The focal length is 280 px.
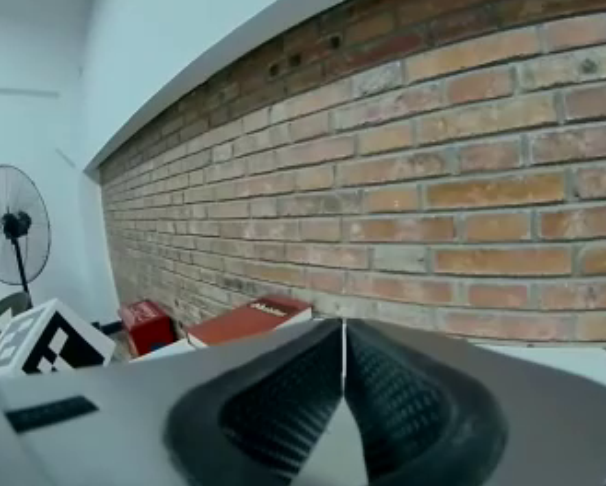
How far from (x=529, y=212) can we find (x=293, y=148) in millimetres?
489

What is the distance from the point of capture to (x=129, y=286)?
1.866 meters

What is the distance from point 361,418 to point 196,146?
0.972 metres

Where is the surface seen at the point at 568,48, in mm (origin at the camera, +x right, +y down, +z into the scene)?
(375, -259, 220)

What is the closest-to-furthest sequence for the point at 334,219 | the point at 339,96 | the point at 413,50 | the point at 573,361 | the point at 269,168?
the point at 573,361, the point at 413,50, the point at 339,96, the point at 334,219, the point at 269,168

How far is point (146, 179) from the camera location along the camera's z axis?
4.200ft

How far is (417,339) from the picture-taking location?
0.306 ft

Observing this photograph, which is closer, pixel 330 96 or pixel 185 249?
pixel 330 96

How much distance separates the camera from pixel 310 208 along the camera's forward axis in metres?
0.615

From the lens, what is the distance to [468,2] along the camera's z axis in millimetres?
288

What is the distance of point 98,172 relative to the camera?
2.047m

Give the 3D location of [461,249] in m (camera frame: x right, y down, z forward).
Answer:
(0.258, 0.020, 0.418)

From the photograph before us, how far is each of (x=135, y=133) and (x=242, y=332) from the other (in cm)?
130.6

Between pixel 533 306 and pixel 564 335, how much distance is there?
0.076 meters

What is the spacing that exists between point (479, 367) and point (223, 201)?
0.836 meters

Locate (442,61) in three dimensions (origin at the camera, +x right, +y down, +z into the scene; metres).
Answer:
(0.226, -0.292, 0.352)

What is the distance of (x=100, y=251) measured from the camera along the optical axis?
2.172 metres

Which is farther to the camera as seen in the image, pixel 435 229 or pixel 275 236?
pixel 275 236

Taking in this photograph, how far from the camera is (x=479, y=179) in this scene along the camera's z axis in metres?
0.370

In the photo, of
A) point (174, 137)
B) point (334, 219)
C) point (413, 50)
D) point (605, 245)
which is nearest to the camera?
point (605, 245)

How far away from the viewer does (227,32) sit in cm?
48.5

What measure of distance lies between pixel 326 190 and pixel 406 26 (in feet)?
1.182

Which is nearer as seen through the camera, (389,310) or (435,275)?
(435,275)
